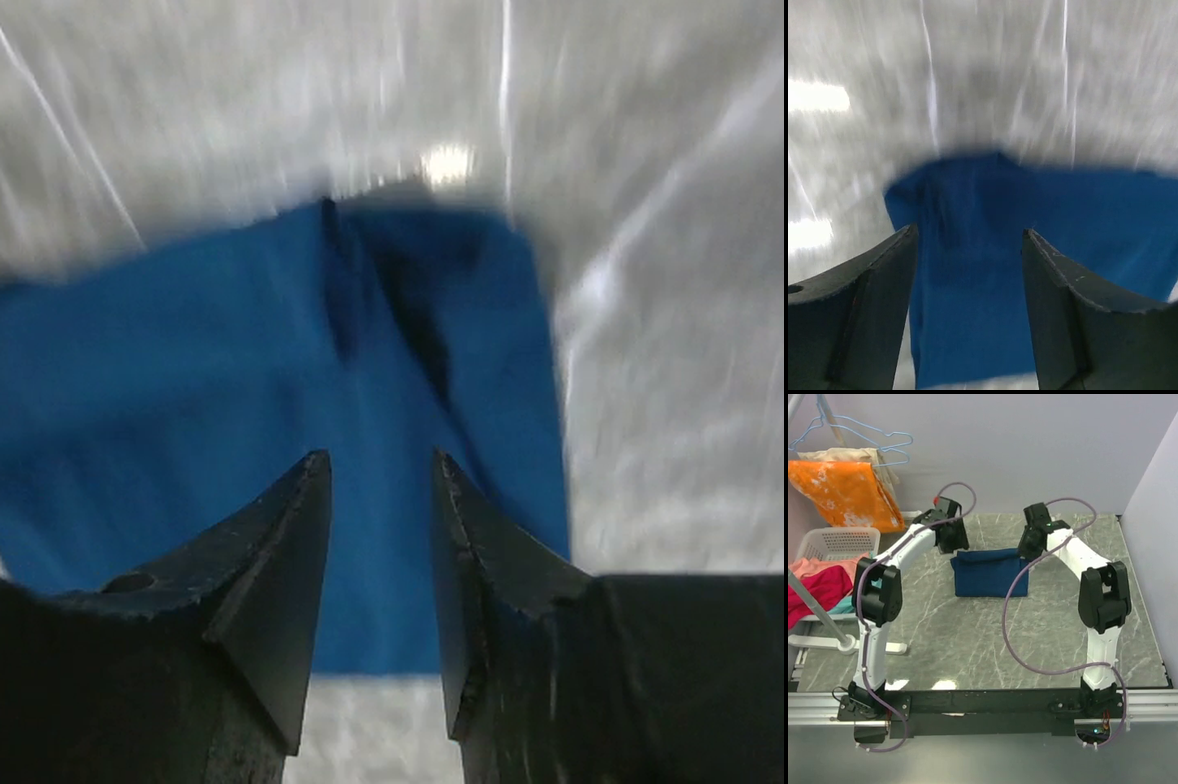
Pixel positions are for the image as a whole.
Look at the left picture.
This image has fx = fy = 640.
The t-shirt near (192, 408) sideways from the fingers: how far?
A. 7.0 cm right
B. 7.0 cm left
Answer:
B
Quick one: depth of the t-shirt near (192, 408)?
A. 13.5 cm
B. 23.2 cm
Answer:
B
